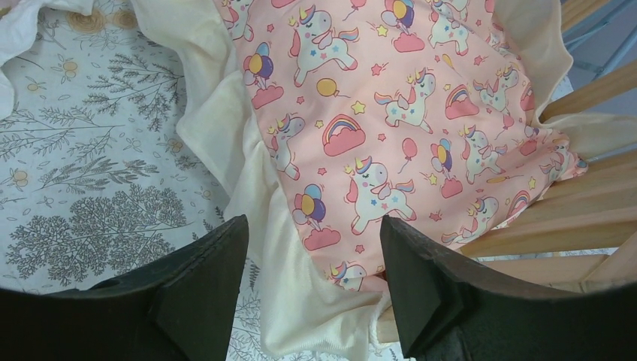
Distance from the claw tips to the slat at <614, 84> is estimated at 15.1 in.
